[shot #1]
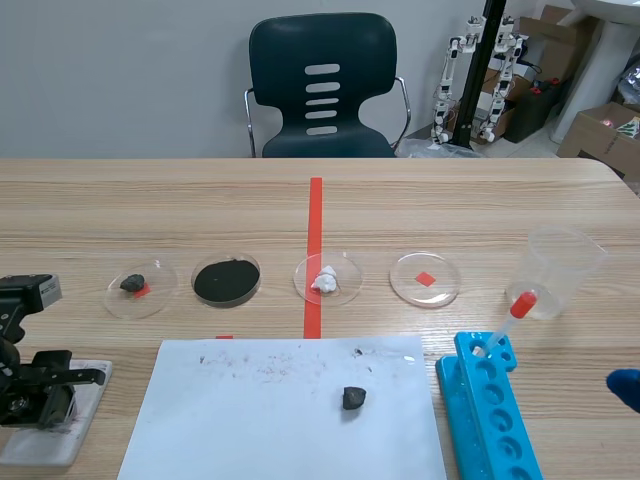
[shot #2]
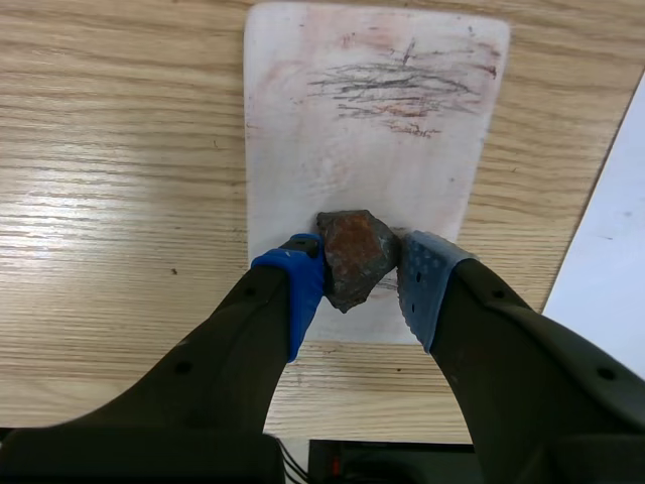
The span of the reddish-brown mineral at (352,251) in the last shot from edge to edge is 1 in.
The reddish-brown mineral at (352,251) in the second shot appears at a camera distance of 5 in.
